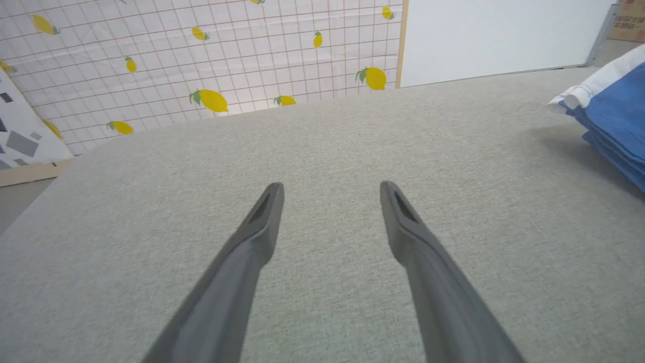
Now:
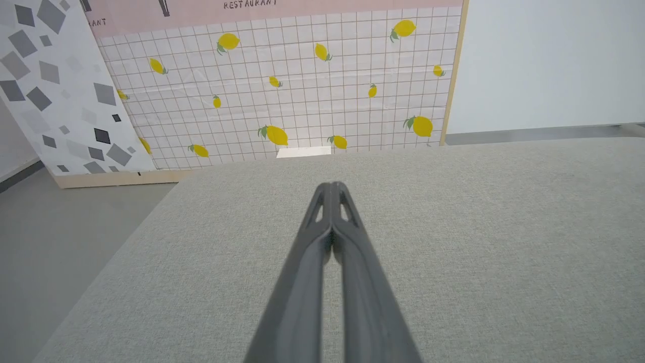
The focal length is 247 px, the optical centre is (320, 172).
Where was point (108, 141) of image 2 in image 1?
[3, 128]
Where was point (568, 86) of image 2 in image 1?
[514, 30]
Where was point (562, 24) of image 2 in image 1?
out of view
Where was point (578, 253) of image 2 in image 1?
[560, 185]
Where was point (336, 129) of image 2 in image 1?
[282, 88]
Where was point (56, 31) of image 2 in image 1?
out of view
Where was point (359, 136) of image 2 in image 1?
[308, 95]
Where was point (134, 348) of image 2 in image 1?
out of view
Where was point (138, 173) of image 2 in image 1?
[53, 164]
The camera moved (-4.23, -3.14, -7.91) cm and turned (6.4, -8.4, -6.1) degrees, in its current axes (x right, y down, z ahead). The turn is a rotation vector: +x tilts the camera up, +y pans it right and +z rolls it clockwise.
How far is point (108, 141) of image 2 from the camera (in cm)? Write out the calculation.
In image 1: (3, 128)
Lens distortion: too large to triangulate
Depth by eye: about 104.7 cm
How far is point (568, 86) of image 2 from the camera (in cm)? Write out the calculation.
In image 1: (514, 30)
Lens distortion: too large to triangulate
Depth by eye: about 105.2 cm
